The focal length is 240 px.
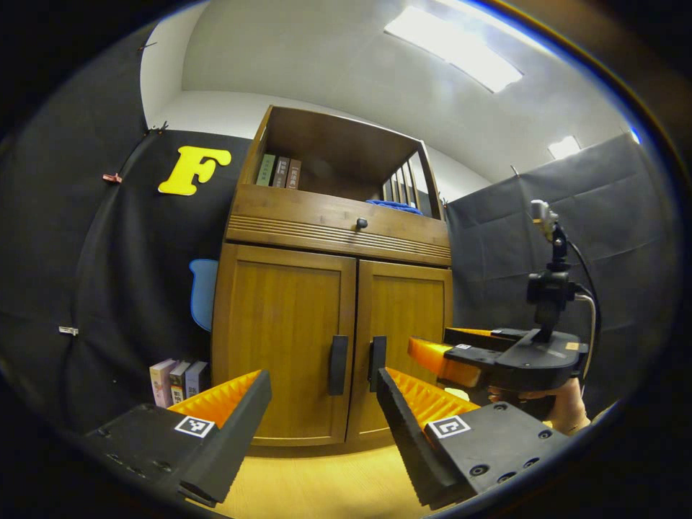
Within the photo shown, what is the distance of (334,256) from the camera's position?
1.591 feet

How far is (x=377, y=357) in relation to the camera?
437mm

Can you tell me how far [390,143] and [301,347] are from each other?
85.3 cm

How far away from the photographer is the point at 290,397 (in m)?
0.386

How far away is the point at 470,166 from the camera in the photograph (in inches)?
94.74

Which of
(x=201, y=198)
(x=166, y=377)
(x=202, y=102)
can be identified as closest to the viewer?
(x=166, y=377)

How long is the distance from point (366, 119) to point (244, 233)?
233.5 centimetres

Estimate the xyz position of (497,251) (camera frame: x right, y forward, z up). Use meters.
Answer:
(0.860, 1.109, 0.050)

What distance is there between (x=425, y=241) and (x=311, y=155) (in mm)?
632

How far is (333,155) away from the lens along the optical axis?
873mm

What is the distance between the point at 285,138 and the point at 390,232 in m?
0.610

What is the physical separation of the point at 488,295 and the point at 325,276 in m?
1.053

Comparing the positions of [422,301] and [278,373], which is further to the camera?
[422,301]

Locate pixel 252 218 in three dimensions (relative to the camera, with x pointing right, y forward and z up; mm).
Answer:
(-193, 446, 99)

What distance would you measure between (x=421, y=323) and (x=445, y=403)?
468 millimetres

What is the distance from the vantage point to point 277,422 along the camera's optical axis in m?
0.361

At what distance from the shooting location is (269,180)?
73.0cm

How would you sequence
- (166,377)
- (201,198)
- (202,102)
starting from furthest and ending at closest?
(202,102)
(201,198)
(166,377)

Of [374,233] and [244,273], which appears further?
[374,233]

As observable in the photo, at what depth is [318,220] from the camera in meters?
0.495

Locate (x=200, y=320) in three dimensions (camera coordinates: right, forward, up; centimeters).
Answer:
(-54.0, 71.5, -26.2)

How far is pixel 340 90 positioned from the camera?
1.662 m

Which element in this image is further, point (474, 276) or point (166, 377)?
point (474, 276)
